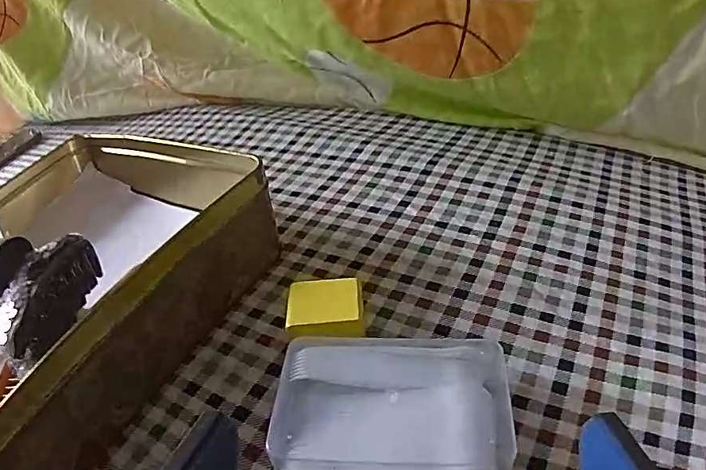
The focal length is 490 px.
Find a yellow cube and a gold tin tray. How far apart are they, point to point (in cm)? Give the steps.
Yellow cube: at (325, 306), depth ≈ 18.3 cm
Gold tin tray: at (180, 310), depth ≈ 19.0 cm
Difference in the image plane ≈ 6.4 cm
Depth difference = 19.0 − 18.3 = 0.7 cm
Total distance = √(difference in the image plane² + depth difference²) = √(6.4² + 0.7²) = 6.4 cm
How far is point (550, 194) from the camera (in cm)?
28.5
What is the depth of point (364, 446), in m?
0.150
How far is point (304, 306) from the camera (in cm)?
18.4
